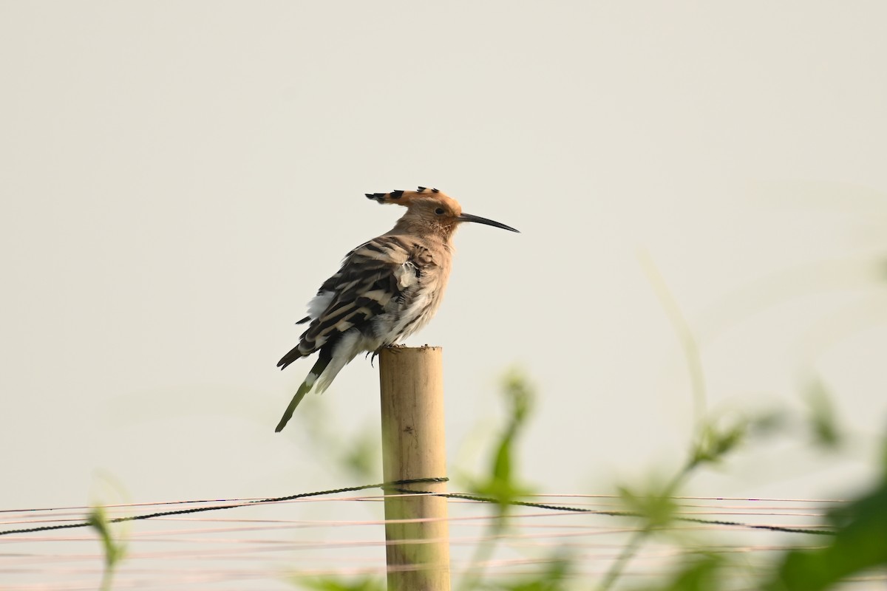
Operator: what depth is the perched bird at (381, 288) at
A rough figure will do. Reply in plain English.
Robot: Around 4 ft.
